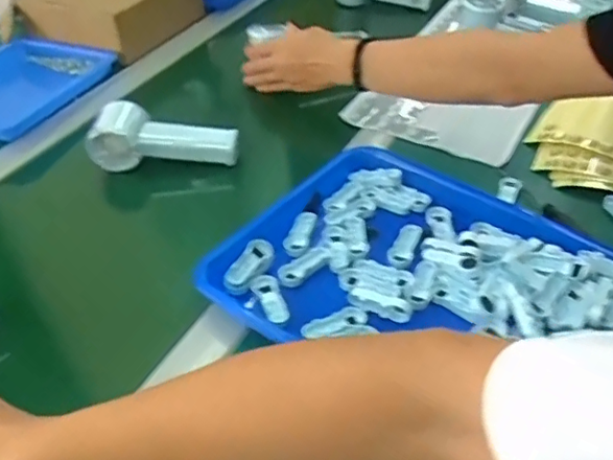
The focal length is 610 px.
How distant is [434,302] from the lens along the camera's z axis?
49.2 cm

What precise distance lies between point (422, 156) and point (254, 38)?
0.26 meters

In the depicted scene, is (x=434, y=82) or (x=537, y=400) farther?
(x=434, y=82)

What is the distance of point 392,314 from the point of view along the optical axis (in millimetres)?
480

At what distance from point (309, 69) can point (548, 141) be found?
26.9 centimetres

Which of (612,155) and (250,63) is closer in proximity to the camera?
(612,155)

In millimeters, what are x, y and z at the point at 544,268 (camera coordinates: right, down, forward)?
(195, 31, 497)

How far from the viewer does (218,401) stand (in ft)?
0.97

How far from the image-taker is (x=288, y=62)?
2.270 ft

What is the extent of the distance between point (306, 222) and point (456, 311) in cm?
15.5

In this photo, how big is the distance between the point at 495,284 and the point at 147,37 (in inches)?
21.62

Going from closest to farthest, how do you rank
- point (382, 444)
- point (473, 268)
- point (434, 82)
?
point (382, 444) → point (473, 268) → point (434, 82)

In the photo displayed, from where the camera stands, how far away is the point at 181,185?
2.168 ft

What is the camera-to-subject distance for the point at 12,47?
782mm

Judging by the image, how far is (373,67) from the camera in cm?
61.9

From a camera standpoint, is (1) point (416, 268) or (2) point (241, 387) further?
(1) point (416, 268)

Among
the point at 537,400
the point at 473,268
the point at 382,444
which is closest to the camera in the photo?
the point at 537,400

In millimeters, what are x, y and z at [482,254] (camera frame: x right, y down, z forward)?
(151, 21, 517)

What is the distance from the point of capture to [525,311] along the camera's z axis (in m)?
0.46

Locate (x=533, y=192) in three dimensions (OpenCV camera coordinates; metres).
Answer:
(0.220, -0.036, 0.589)

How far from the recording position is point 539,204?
577 millimetres

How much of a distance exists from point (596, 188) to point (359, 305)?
0.29 m

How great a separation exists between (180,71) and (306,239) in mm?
494
